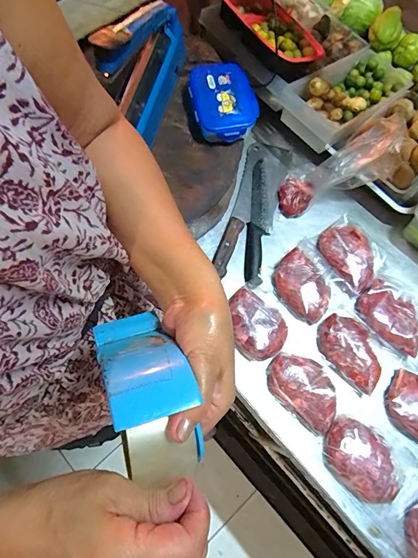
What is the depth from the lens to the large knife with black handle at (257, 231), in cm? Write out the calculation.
Opposite edges: (263, 160), (250, 287)
Real size parallel to the image plane: about 25.2 cm
Size in pixels = sqrt((263 - 250)^2 + (287 - 160)^2) = 128 px
Focal length: about 360 px
Depth = focal length * real size / size in pixels = 360 * 25.2 / 128 = 70.9 cm
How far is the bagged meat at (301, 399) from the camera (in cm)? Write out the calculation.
Opposite edges: (272, 358), (335, 416)
Real size parallel to the image plane: about 14.3 cm
Size in pixels = sqrt((335 - 272)^2 + (416 - 358)^2) = 86 px
Depth = focal length * real size / size in pixels = 360 * 14.3 / 86 = 59.9 cm
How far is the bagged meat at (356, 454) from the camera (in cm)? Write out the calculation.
Opposite edges: (329, 429), (397, 494)
Real size parallel to the image plane: about 15.0 cm
Size in pixels = sqrt((397 - 329)^2 + (494 - 429)^2) = 94 px
Depth = focal length * real size / size in pixels = 360 * 15.0 / 94 = 57.4 cm
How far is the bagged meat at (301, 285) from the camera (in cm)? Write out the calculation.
Opposite edges: (279, 262), (325, 312)
Real size parallel to the image plane: about 12.6 cm
Size in pixels = sqrt((325 - 279)^2 + (312 - 262)^2) = 68 px
Depth = focal length * real size / size in pixels = 360 * 12.6 / 68 = 66.7 cm
